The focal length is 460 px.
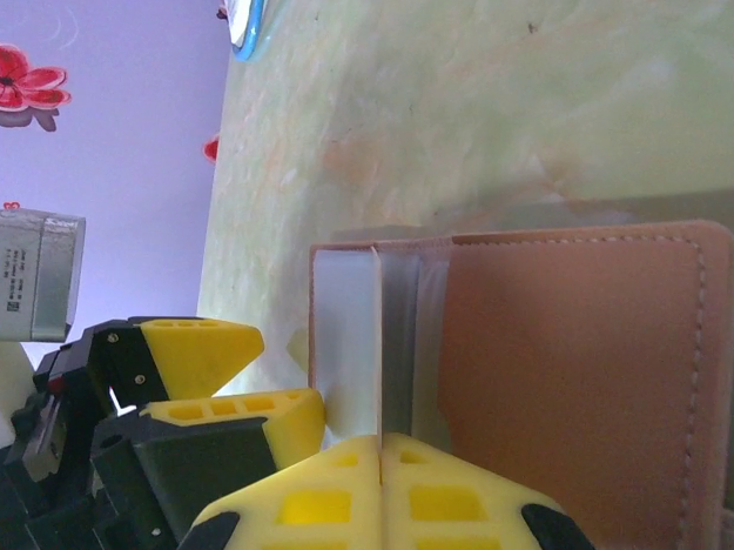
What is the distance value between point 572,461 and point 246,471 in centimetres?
10.1

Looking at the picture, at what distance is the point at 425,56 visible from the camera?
0.153 m

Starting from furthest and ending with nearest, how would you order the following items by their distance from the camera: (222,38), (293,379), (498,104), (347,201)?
(222,38), (293,379), (347,201), (498,104)

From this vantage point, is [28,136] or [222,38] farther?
[222,38]

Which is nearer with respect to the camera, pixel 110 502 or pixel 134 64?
pixel 110 502

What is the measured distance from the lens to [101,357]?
0.217 meters

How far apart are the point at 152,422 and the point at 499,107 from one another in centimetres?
13.4

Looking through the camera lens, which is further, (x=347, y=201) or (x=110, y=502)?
(x=347, y=201)

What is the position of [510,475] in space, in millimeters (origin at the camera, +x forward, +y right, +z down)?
(87, 28, 38)

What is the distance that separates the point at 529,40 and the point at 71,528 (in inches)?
7.42

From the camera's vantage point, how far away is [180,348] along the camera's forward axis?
0.238m

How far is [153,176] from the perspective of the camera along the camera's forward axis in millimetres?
580

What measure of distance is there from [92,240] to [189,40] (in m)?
0.277

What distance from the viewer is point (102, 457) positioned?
0.416 ft

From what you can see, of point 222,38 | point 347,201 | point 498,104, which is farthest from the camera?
point 222,38

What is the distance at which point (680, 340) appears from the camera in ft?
0.207

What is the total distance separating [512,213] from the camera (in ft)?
0.365

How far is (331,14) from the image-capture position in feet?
0.777

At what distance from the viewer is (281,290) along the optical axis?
0.267m

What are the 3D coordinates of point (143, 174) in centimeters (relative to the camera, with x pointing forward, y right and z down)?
(57.5, -28.1, -12.6)

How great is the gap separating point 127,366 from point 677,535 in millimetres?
231

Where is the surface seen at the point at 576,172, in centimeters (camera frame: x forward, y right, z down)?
(9.6, 4.4, -2.2)

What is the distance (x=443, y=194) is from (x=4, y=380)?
0.543ft
